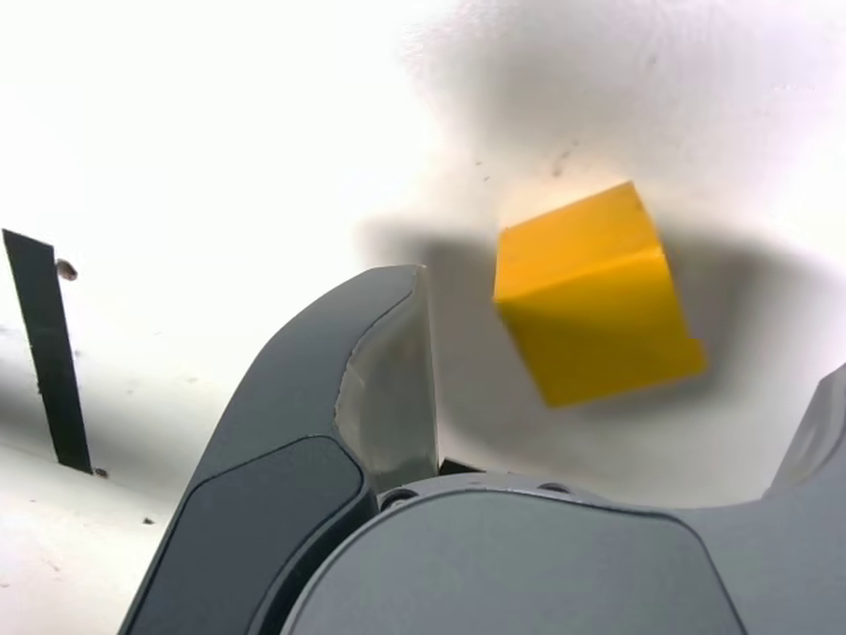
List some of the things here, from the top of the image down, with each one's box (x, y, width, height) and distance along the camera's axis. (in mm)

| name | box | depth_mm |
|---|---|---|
| yellow cube | [494, 183, 212, 223] | 118 |
| black tape strip | [3, 230, 90, 244] | 200 |
| black tape strip | [439, 459, 43, 17] | 227 |

